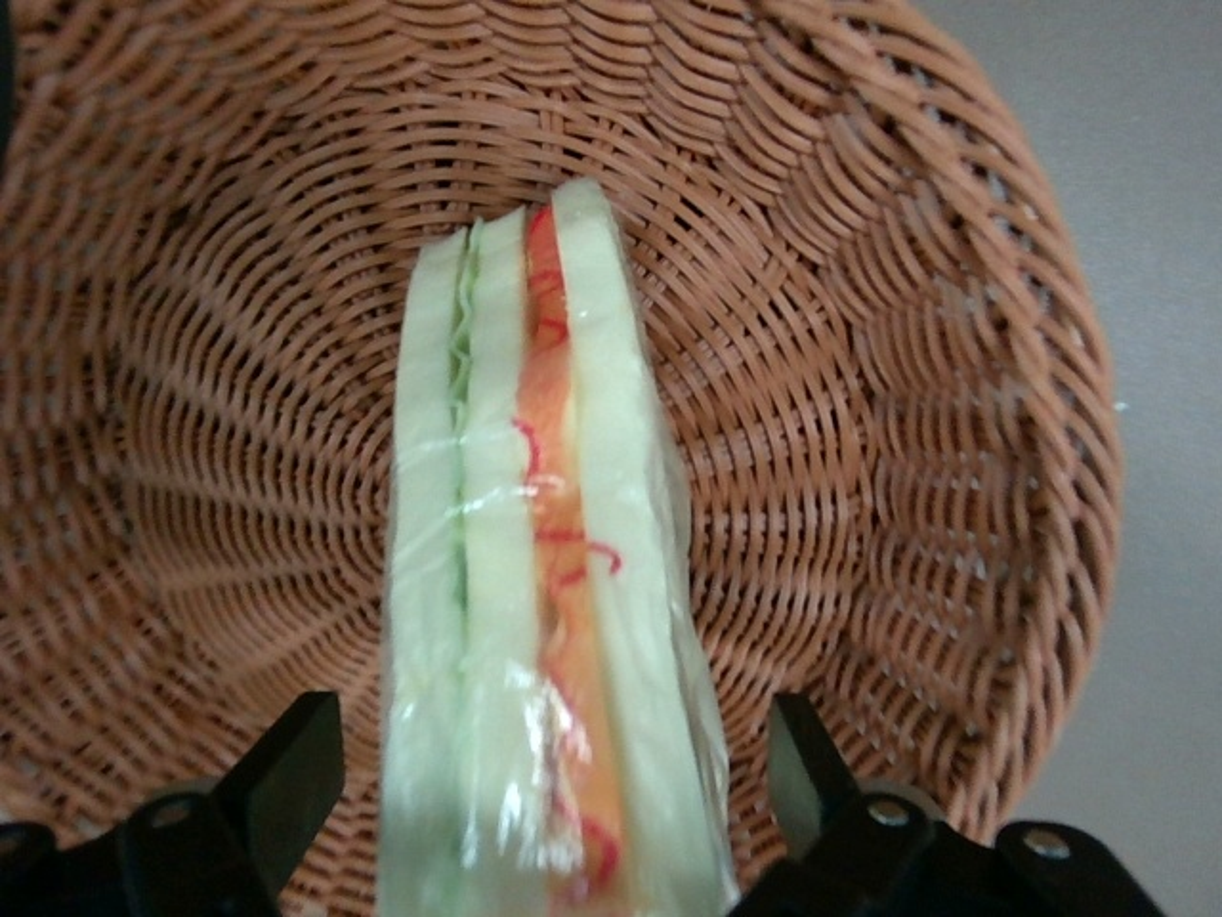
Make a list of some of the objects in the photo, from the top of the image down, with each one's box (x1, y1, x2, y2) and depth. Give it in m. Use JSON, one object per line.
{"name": "brown wicker basket", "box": [0, 0, 1121, 913], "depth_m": 0.182}
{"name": "wrapped sandwich", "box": [378, 180, 733, 917], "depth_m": 0.113}

